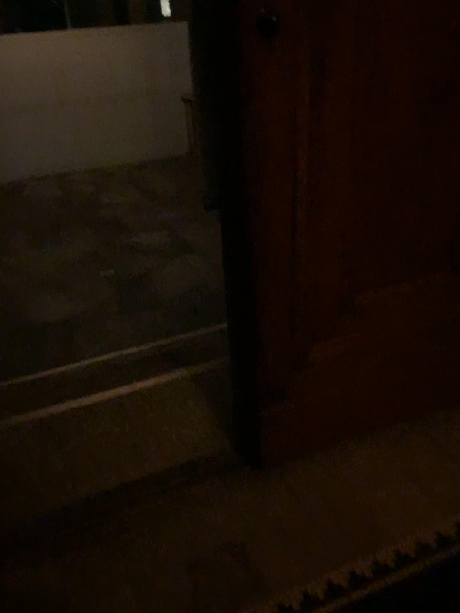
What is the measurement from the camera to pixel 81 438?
6.58 feet

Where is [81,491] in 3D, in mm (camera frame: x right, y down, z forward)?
(-518, 671, 1779)

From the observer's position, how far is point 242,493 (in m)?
1.77

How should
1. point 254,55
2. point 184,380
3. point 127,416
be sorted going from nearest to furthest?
point 254,55
point 127,416
point 184,380

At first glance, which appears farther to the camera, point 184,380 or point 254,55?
point 184,380

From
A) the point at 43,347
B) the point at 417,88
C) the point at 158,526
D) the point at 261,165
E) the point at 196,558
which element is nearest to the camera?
the point at 261,165

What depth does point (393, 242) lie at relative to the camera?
1699 millimetres

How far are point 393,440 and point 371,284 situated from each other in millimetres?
641

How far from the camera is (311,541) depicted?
1592 mm

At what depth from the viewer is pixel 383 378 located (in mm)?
1958

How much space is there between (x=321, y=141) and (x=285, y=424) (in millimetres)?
1005

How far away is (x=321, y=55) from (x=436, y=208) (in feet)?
2.28

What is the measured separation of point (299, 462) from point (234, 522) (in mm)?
348

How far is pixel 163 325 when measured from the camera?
409 cm

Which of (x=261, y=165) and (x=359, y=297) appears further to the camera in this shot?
(x=359, y=297)

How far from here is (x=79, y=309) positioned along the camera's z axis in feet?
14.6

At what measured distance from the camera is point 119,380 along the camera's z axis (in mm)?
2424

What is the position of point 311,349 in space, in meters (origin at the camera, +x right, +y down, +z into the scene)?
(0.28, 0.17, 1.75)

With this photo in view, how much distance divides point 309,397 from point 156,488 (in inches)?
25.0

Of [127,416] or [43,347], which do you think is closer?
[127,416]

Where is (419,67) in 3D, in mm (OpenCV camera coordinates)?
(537, -657, 1429)

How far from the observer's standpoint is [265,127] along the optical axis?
1314 mm

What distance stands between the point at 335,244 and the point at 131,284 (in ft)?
11.3
